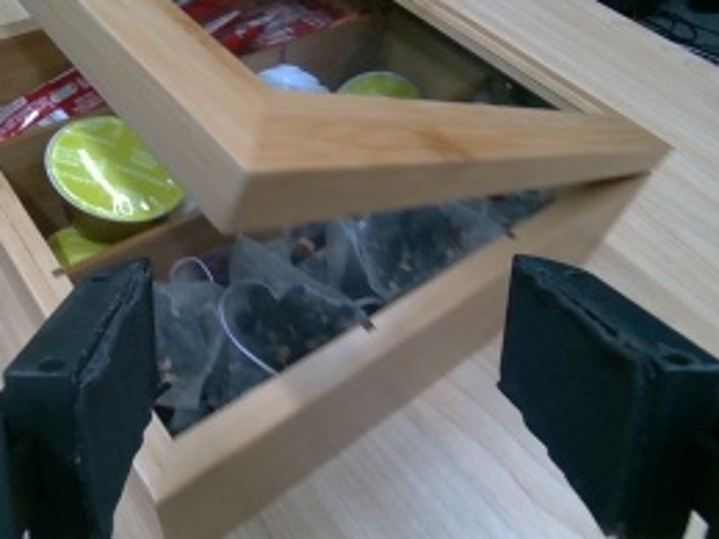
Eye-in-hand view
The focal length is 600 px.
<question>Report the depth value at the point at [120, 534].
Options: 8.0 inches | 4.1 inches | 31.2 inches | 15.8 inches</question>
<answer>8.0 inches</answer>
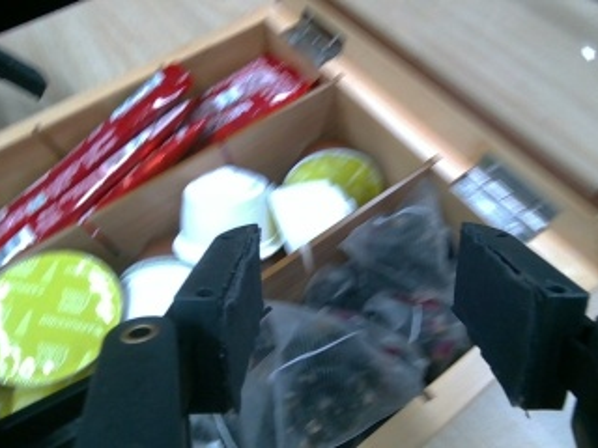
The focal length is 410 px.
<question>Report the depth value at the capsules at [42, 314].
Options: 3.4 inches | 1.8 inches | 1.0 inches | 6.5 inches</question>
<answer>6.5 inches</answer>
